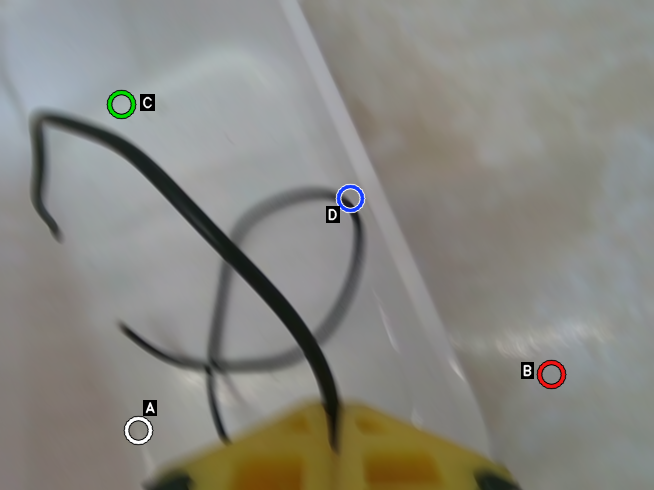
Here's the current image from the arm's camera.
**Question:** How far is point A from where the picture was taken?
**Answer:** The depth is 20.1 cm.

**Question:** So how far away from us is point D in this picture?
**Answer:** 19.6 cm from the camera.

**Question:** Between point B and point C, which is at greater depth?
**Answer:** Point C is the farther one.

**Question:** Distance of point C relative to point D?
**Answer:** That's roughly 12.8 cm.

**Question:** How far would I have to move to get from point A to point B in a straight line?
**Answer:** Looks like 18.4 cm.

